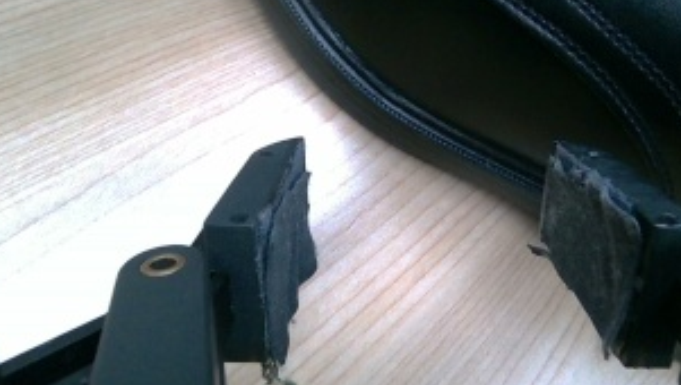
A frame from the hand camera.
> Which is closer to the camera if you compare pixel (48, 30) and pixel (641, 202)?
pixel (641, 202)
> Determine whether pixel (621, 130) is positioned farther from the camera than pixel (184, 82).
no
> Estimate depth: pixel (390, 28). (Unit: centimetres)
13.0 centimeters
